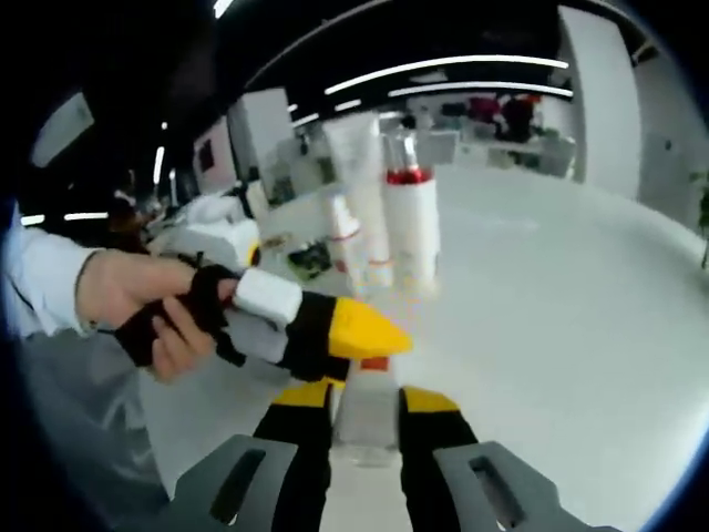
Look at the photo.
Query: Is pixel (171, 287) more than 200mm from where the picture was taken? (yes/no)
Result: no
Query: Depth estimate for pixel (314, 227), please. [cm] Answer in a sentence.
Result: From where the picture was taken, pixel (314, 227) is about 49.1cm away.
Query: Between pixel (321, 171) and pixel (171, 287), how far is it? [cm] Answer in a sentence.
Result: Measured point to point, pixel (171, 287) and pixel (321, 171) are 355.3cm apart.
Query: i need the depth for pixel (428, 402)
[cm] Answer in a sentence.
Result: From where the picture was taken, pixel (428, 402) is about 8.5cm away.
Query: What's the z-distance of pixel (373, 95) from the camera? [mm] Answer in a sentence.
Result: From the viewpoint of this photo, pixel (373, 95) is 3456mm away.
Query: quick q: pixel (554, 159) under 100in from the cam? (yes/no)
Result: yes
